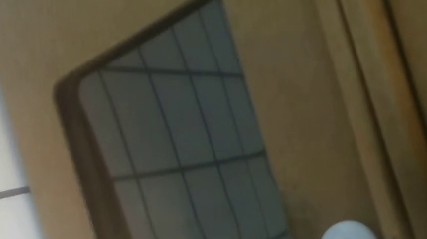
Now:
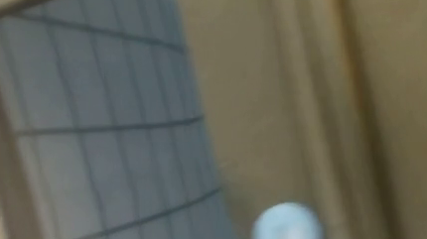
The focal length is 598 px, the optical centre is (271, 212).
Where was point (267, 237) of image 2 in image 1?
out of view
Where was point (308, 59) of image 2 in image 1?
[349, 81]
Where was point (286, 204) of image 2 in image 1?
[345, 222]
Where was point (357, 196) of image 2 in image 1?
[411, 208]
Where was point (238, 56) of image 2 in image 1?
[287, 86]
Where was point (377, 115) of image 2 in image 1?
[424, 126]
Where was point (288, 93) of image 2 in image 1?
[335, 115]
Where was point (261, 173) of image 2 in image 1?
[318, 194]
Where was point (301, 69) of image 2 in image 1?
[343, 91]
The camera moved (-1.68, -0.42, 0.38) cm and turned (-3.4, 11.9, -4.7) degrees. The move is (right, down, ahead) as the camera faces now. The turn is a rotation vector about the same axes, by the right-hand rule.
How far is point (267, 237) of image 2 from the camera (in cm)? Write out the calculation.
Match in image 1: out of view, so can't triangulate
Depth ≈ 14.9 cm
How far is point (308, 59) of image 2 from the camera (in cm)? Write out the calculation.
Match in image 1: (349, 81)
Lens distortion: small
Corrected for the turn = (349, 81) rotated by (3.4, -11.9, 4.7) degrees = (237, 46)
Shift in x = 237 - 308 = -71 px
Pixels from centre = 237 - 271 = -34 px
Depth = (focal length · move right - pixels from centre · move ahead) / shift = (598 · (-1.68) - (-34) · 0.38) / (-71) = (-1004.64 - (-12.92)) / (-71) = -991.72 / (-71) = 14.0 cm
